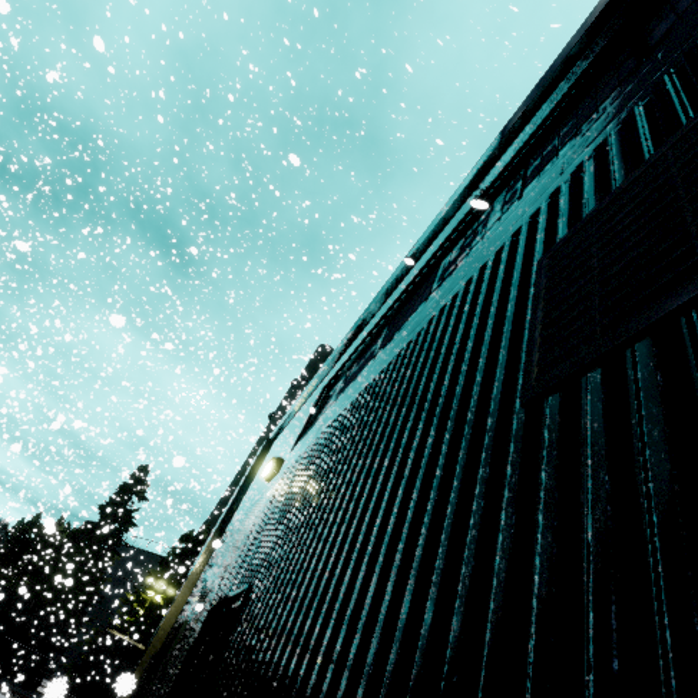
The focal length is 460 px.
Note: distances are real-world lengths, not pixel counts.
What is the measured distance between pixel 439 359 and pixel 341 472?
1.25 m

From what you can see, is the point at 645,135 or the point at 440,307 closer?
the point at 645,135

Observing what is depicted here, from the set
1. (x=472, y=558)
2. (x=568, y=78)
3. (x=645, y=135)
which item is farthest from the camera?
(x=568, y=78)

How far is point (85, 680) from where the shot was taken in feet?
94.9

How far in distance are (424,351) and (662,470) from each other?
241cm

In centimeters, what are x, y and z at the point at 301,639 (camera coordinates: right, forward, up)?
(-25, 232, -153)

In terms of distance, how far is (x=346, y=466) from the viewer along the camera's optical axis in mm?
3564

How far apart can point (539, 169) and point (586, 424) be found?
3.42 metres

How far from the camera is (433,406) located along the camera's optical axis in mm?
2606

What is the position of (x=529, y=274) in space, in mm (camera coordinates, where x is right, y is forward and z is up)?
(948, 2479, 382)

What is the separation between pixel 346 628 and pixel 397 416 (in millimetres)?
1432

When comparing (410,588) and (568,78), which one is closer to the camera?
(410,588)

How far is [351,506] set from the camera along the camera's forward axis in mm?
2861

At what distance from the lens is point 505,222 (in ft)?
11.6

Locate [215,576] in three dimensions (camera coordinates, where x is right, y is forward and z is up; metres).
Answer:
(-2.02, 6.67, -3.46)

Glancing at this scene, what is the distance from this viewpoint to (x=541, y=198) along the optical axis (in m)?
3.08

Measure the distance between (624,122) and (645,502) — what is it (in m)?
2.29

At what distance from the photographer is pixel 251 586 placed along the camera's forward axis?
400cm

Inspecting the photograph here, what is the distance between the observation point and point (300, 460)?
227 inches

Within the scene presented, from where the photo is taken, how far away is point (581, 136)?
308cm

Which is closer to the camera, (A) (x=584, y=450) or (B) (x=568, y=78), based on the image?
(A) (x=584, y=450)

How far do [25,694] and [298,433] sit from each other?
3028 cm

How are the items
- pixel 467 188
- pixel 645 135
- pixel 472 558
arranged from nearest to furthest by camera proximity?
pixel 472 558 < pixel 645 135 < pixel 467 188
